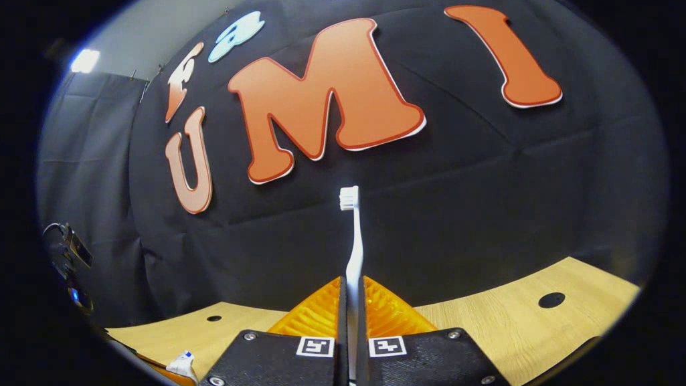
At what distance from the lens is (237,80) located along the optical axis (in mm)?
410

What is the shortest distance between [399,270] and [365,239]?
101 millimetres

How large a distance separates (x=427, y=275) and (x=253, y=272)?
0.446 meters

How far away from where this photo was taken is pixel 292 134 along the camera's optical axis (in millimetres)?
388

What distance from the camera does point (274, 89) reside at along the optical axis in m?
0.380

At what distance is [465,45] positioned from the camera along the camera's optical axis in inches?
9.82

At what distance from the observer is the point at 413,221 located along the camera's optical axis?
35.8cm

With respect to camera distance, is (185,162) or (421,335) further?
(185,162)

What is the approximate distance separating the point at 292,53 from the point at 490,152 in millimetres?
444

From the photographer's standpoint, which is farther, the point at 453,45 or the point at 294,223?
the point at 294,223

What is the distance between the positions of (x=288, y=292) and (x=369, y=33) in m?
0.695

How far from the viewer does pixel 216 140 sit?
0.465 meters

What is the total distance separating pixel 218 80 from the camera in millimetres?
441

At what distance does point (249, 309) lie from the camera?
0.569 m

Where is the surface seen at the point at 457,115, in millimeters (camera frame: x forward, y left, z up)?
(293, -186, 143)

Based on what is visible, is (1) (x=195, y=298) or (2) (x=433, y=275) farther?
(1) (x=195, y=298)

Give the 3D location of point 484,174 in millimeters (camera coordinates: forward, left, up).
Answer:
(300, -236, 34)
